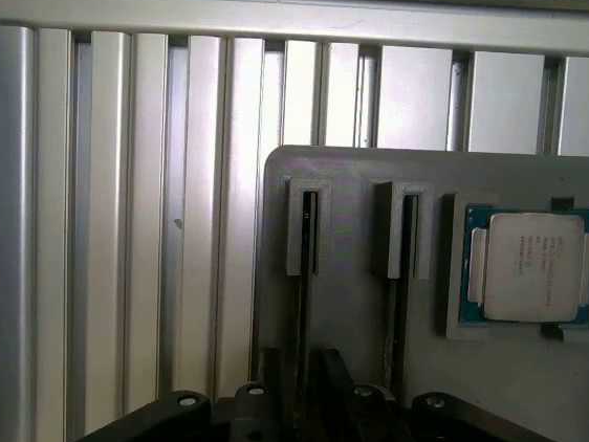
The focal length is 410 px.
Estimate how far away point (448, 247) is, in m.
0.16
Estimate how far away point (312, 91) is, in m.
0.17
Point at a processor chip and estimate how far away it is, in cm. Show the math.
Location: (535, 248)
Opposite edges: (530, 320), (537, 212)
Apparent size = √((537 − 530)² + (320 − 212)²) = 108 px
True size ≈ 4.2 cm
Distance from the camera = focal length × true size ÷ apparent size = 410 × 4.2 ÷ 108 = 15.9 cm
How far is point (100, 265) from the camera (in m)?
0.18
